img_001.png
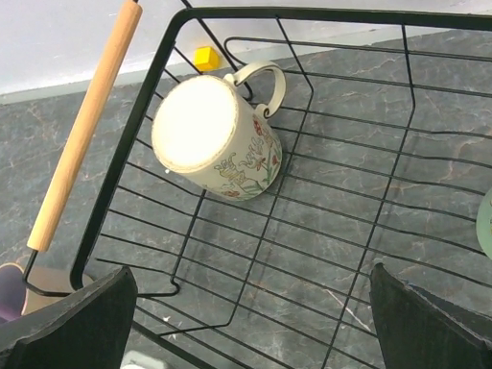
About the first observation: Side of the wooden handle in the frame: left.
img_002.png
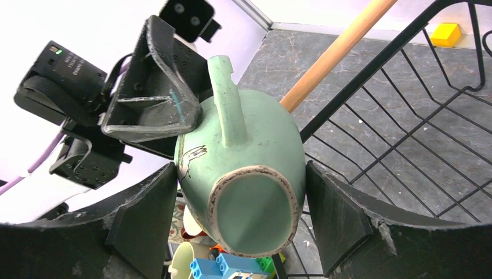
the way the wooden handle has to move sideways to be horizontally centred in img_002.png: left.
